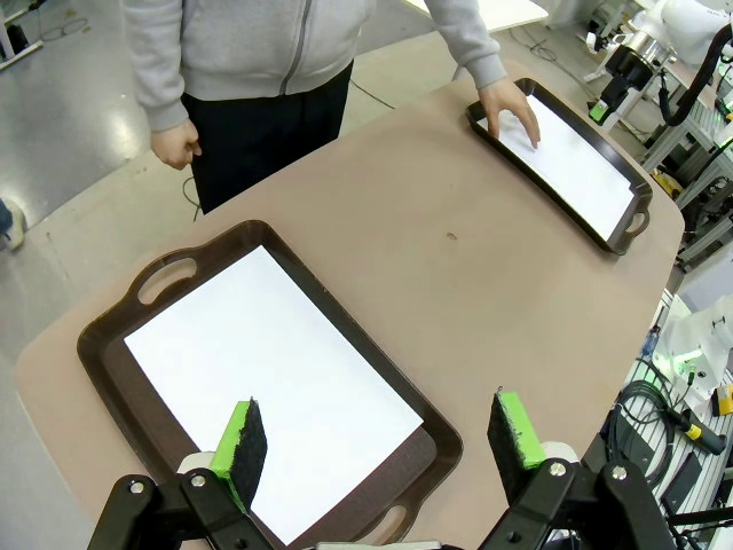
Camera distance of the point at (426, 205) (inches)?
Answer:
23.9 in
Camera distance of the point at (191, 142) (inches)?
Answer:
23.0 in
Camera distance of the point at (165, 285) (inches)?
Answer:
18.5 in
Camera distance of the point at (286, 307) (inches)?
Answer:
19.3 in
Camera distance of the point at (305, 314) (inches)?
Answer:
19.3 in
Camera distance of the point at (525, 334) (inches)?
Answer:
21.4 in
